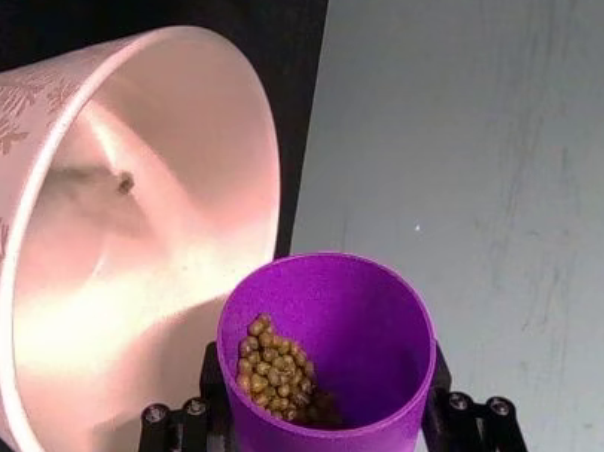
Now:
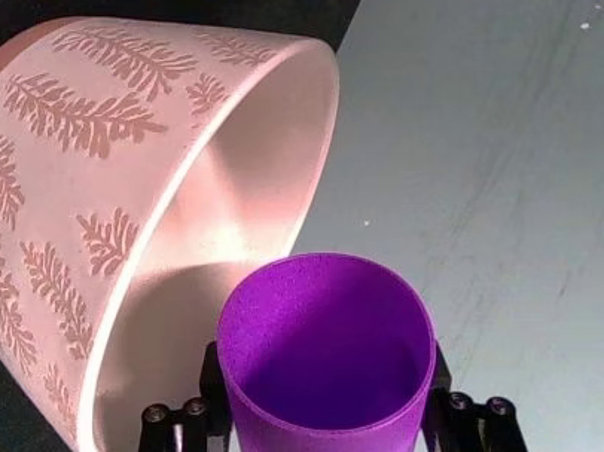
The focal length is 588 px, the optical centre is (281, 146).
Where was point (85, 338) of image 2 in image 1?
out of view
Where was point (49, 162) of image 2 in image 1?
out of view
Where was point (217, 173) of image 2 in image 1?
[183, 193]
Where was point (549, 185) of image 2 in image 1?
[591, 136]
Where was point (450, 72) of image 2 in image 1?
[455, 55]
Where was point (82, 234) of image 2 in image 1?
out of view
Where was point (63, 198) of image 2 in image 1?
out of view
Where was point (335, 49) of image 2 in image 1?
[314, 61]
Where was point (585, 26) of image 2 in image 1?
out of view
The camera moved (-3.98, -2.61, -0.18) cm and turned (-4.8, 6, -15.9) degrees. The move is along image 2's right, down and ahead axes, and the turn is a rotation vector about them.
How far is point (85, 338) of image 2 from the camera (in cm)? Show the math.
Match in image 1: out of view, so can't triangulate
Estimated depth ≈ 11.4 cm
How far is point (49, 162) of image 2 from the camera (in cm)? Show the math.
Match in image 1: out of view, so can't triangulate
Estimated depth ≈ 12.8 cm
